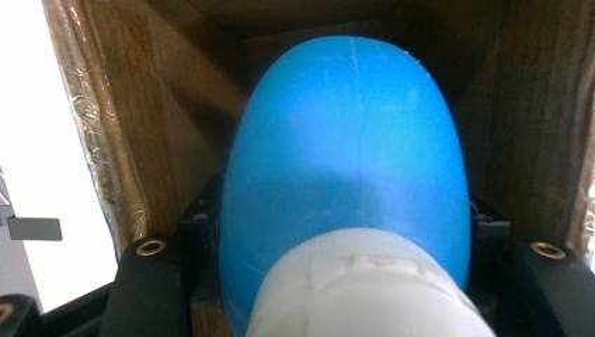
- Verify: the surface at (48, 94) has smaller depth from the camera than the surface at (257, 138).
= No.
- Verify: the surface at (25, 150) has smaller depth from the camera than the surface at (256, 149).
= No.
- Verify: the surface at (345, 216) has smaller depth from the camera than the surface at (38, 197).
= Yes.
